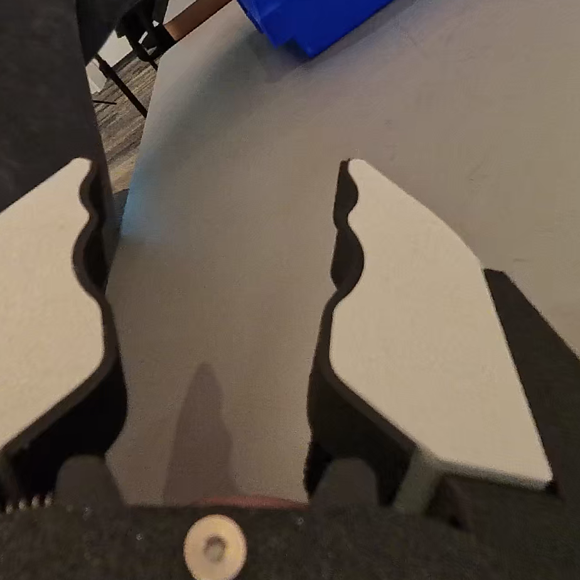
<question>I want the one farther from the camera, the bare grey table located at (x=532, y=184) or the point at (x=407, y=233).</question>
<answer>The bare grey table located at (x=532, y=184)</answer>
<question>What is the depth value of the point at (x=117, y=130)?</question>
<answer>336.4 centimeters</answer>
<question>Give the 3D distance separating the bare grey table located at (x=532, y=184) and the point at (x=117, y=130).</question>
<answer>361.2 centimeters</answer>
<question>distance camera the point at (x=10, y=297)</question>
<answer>7.9 centimeters</answer>
